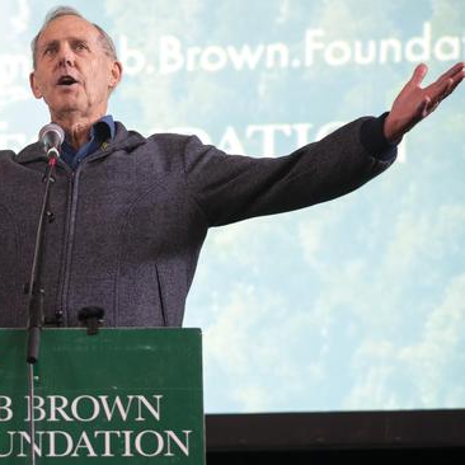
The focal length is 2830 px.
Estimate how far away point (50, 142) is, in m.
5.113
